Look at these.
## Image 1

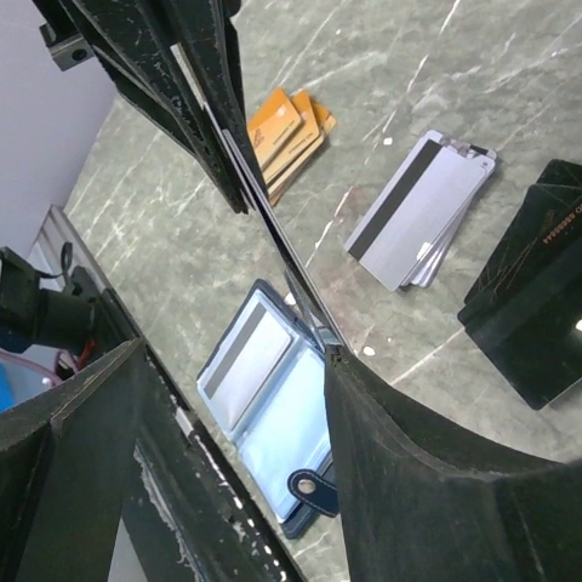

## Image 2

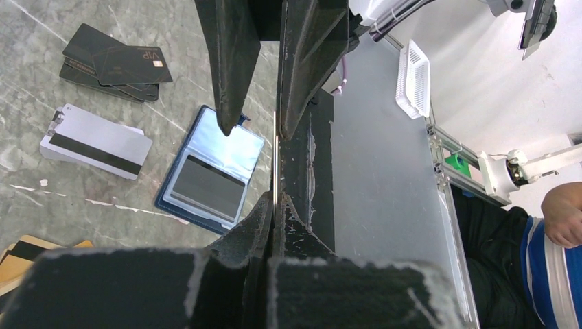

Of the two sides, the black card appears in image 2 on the left.
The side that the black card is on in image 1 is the right.
